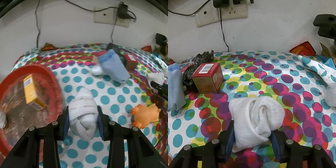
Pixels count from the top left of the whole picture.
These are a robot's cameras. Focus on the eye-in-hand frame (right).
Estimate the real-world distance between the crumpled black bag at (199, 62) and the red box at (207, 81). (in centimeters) The actual distance between the crumpled black bag at (199, 62) and the red box at (207, 81) is close to 7.3cm.
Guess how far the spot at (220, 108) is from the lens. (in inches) The camera sees the spot at (220, 108) at a depth of 5.9in.
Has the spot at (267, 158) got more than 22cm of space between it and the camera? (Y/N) N.
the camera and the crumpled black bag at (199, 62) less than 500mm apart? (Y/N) Y.
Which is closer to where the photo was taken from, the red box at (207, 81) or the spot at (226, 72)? The nearer to the camera, of the red box at (207, 81) and the spot at (226, 72), is the red box at (207, 81).
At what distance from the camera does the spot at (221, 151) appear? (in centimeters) The spot at (221, 151) appears at a camera distance of 5.8cm.
